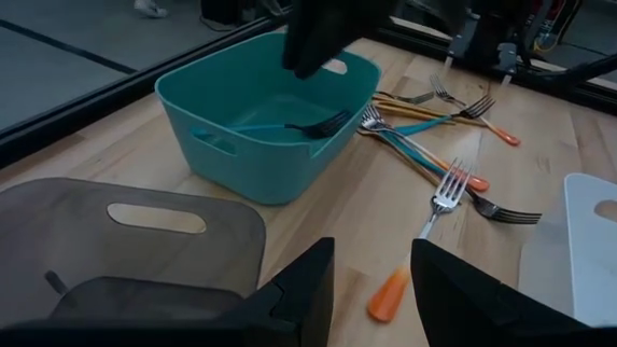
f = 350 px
Query: Taking image rows numbered from the top, is the row of the orange handle at (383, 303) minus the row of the dark fork at (496, 213) negative or positive? Format: JSON
Result: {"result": "positive"}
Query: Numbering them 1 and 2 from the left in this photo, which gets number 1, the dark fork at (496, 213) or the orange handle at (383, 303)? Format: JSON
Result: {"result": "the orange handle"}
Query: From the camera's spot, on which side of the dark fork at (496, 213) should I tell someone to look for the orange handle at (383, 303), left or right? Format: JSON
Result: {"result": "left"}
